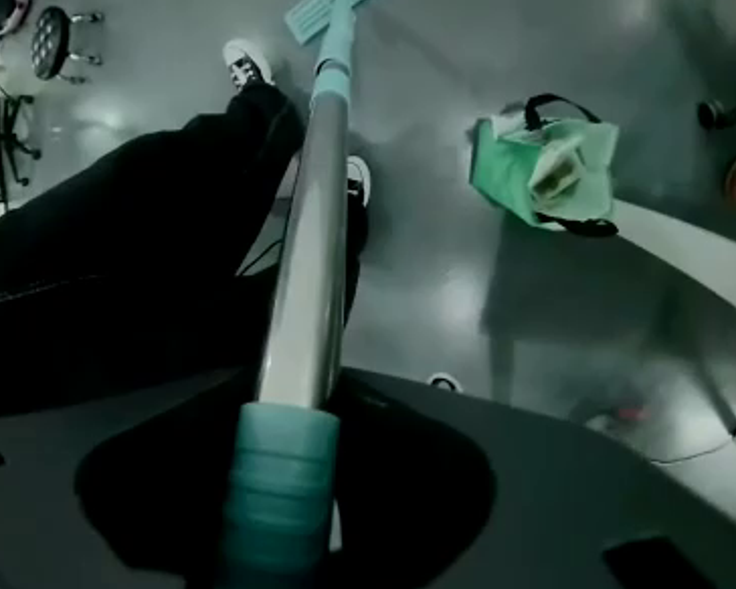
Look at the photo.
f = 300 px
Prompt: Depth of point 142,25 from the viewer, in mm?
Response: 665 millimetres.

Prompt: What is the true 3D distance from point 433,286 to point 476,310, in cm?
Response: 14.1 centimetres.

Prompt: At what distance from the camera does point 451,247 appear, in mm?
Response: 844 millimetres.

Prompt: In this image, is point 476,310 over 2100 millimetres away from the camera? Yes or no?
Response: No.

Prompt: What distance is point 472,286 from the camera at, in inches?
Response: 34.6 inches.

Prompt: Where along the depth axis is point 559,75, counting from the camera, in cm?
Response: 59.9 centimetres.

